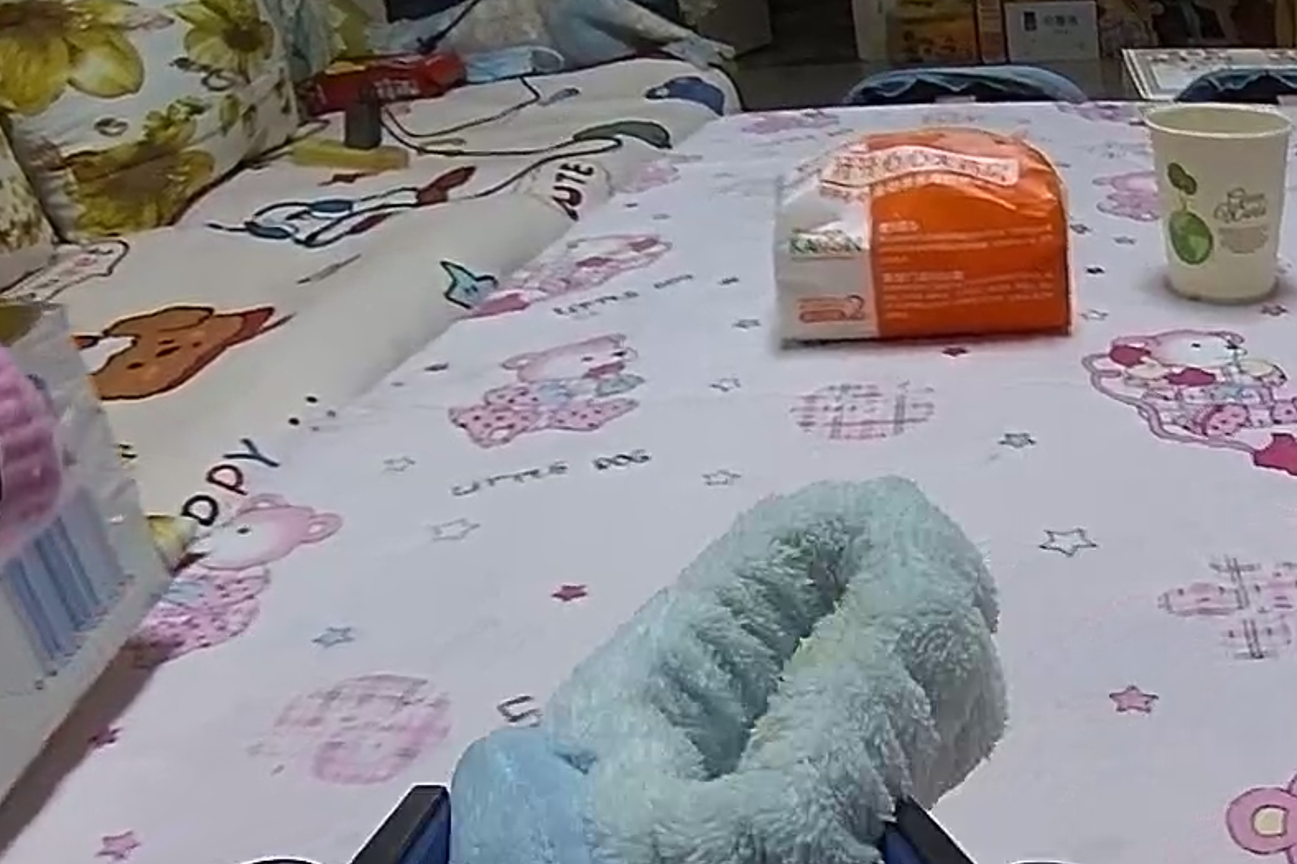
**Which way, left or right in the camera's view, would the paper cup move if kicked on the side turned away from the orange tissue pack?**
Left.

**A vertical line starts at the photo's centre and slides sideways. To reach a side edge without ever crossing the orange tissue pack, which way should it slide, left or right?**
Left.

**Seen through the front of a slide of this image, which side holds the paper cup, right or left?**
Right.

